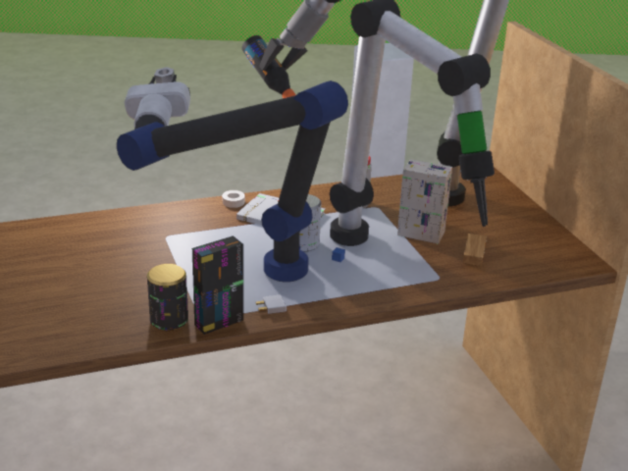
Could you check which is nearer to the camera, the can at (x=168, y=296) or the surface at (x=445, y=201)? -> can at (x=168, y=296)
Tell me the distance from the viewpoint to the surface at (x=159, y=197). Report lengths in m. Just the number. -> 3.55
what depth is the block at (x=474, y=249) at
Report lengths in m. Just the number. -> 1.99
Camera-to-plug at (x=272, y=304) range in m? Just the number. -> 1.79
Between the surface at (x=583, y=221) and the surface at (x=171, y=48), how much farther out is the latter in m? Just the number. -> 3.09
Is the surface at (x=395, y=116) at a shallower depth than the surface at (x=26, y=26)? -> Yes
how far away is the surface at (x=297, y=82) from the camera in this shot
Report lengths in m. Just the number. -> 4.74
